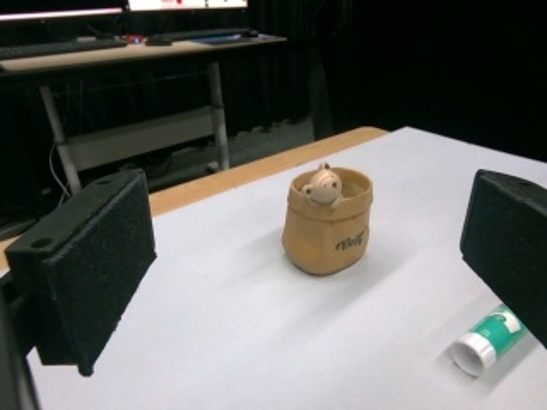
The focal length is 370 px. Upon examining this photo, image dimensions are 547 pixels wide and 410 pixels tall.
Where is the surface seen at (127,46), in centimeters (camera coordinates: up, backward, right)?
(59.2, -139.4, -54.5)

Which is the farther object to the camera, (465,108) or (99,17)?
(99,17)

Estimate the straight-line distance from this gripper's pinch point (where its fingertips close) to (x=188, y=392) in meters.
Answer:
0.206

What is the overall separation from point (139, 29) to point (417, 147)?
59.31 inches

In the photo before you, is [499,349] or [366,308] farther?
[366,308]

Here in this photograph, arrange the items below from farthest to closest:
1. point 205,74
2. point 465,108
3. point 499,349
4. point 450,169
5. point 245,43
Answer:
point 205,74 > point 245,43 > point 465,108 > point 450,169 > point 499,349

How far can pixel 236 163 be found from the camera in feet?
7.246

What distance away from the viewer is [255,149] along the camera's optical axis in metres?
2.406

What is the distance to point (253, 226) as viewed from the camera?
43.2 centimetres

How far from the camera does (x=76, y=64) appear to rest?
3.364ft

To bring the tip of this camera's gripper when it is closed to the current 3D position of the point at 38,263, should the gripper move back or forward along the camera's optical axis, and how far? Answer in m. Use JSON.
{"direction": "back", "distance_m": 0.048}

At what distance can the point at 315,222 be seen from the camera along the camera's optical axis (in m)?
0.324

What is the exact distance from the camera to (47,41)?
152.8cm

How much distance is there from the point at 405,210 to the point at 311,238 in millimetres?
173

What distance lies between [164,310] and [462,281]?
0.878ft

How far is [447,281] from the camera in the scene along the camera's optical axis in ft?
1.103

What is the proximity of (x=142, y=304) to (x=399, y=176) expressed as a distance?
38.3 cm

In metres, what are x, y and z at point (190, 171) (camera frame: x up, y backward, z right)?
(0.194, -2.170, -0.479)

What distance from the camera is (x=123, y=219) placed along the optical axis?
0.082m

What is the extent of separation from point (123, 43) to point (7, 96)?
50.7cm

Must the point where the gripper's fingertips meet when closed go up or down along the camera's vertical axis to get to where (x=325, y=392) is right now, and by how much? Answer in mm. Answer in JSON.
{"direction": "down", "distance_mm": 130}

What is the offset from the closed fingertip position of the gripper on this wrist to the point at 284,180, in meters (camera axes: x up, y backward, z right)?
(0.031, -0.427, 0.009)

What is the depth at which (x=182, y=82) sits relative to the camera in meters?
2.166

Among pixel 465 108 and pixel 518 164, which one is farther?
pixel 465 108

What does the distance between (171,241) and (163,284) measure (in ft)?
0.231

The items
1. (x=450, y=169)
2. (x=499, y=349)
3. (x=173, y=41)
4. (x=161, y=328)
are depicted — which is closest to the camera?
(x=499, y=349)

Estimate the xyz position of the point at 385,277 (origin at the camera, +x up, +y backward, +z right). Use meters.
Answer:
(-0.068, -0.344, 0.105)
